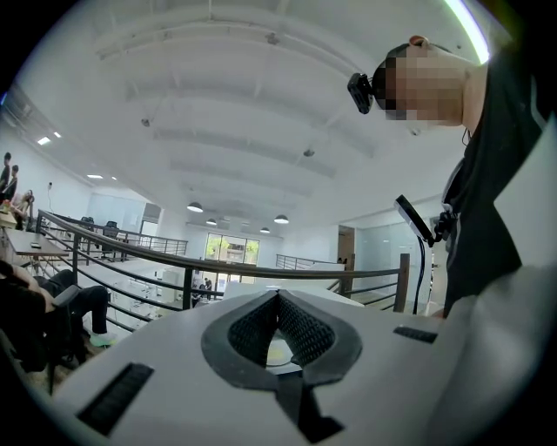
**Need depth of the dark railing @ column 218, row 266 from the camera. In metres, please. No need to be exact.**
Roughly 1.2 metres.

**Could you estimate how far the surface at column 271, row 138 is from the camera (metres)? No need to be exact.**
Maybe 2.9 metres.

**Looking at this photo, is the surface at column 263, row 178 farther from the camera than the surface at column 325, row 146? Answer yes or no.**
yes

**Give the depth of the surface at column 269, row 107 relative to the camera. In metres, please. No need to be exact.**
Somewhere near 2.0 metres.

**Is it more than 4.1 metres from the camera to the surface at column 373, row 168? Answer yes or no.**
no

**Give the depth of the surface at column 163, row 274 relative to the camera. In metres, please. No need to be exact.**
Looks like 4.4 metres.

